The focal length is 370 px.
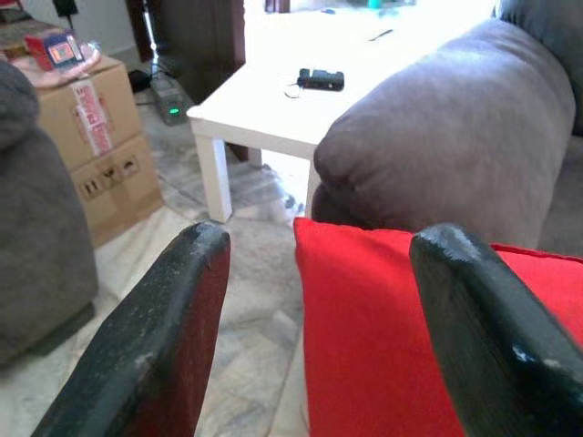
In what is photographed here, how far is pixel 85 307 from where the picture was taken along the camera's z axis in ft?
2.57

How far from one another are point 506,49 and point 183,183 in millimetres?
905

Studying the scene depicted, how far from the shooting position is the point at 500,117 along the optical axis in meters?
0.44

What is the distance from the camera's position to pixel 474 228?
360mm

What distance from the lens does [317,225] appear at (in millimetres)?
390

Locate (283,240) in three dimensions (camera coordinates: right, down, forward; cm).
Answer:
(-2.8, 7.0, 101.1)

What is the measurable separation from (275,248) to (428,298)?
90.8 centimetres

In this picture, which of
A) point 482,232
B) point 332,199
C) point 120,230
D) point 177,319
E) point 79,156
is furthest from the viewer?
point 120,230

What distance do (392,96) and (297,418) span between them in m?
0.61

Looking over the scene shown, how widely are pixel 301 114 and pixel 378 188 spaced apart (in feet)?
1.59

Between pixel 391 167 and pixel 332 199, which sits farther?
pixel 332 199

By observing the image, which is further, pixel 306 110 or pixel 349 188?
pixel 306 110

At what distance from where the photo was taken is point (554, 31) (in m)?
0.66

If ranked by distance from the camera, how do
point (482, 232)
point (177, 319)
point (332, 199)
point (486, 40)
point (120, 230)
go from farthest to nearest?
point (120, 230), point (486, 40), point (332, 199), point (482, 232), point (177, 319)

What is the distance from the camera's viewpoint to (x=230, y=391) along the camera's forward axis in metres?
0.74

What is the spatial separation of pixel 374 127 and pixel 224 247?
0.34 meters

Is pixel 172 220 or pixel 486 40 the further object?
pixel 172 220

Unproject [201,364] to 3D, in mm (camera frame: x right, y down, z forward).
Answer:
(-19, 30, 74)

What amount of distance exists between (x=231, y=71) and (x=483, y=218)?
87.1 centimetres

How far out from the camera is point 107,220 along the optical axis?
93.9cm

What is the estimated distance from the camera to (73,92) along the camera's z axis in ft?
2.44

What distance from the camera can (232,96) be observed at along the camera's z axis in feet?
2.85

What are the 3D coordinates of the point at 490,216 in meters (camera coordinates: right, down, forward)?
(0.197, 0.001, 0.365)
